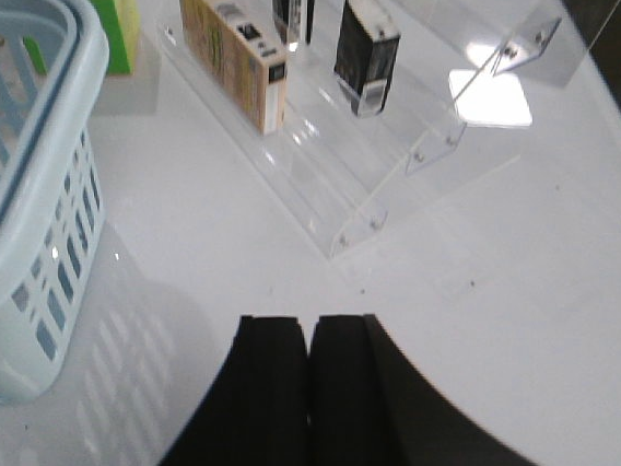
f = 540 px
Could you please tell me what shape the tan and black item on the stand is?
It is a long rectangular box shape.
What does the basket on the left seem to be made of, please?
Plastic
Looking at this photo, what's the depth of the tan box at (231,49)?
45.8 centimetres.
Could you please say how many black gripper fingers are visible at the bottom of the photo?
There are two black gripper fingers.
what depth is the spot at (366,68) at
37.4 centimetres.
